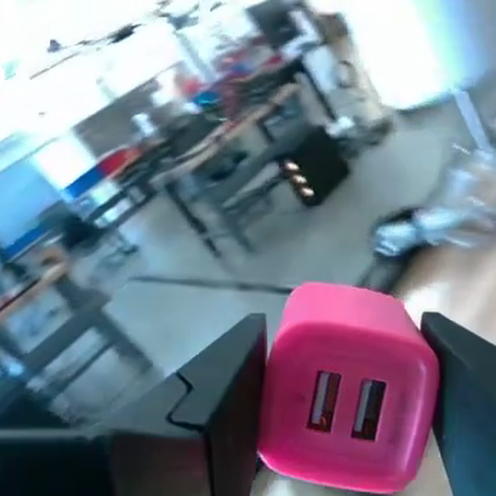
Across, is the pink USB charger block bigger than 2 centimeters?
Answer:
yep
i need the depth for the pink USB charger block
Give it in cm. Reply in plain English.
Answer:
That's 8.8 centimeters.
